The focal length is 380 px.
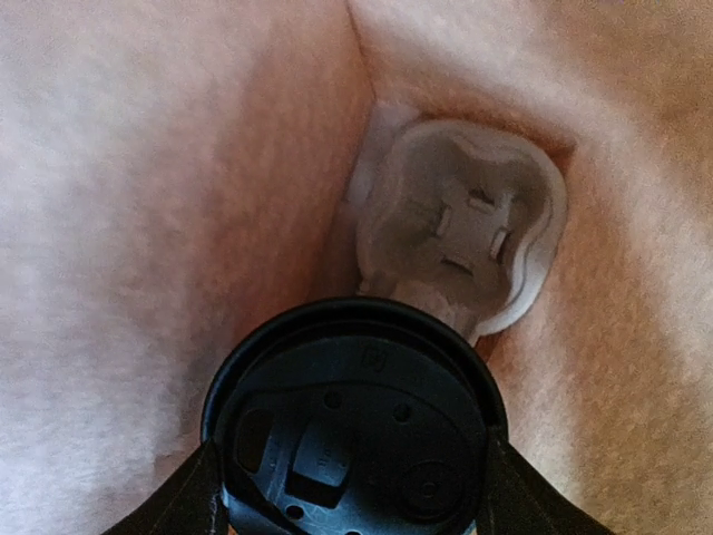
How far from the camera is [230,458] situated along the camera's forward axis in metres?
0.084

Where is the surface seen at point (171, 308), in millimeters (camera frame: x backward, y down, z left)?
(-100, 12, 49)

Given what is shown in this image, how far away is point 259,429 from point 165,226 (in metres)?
0.056

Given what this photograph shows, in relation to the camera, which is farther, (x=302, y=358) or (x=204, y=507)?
(x=302, y=358)

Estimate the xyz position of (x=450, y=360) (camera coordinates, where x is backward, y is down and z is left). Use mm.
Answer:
(-95, 25, -27)

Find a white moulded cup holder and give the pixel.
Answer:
(462, 229)

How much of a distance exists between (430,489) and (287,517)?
3.6 cm

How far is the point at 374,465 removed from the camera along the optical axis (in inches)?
3.27

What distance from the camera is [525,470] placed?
0.069 meters

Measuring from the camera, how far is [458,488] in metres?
0.080

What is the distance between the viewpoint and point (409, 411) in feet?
0.281

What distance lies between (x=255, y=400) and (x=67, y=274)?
0.171 feet

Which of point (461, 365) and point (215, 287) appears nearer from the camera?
point (461, 365)

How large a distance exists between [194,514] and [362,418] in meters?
0.044

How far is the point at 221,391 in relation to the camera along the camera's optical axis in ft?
0.306

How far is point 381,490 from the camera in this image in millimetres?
82

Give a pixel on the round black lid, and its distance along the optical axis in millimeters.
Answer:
[357, 429], 85 millimeters

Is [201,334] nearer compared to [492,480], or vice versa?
[492,480]

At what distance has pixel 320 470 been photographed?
0.273ft
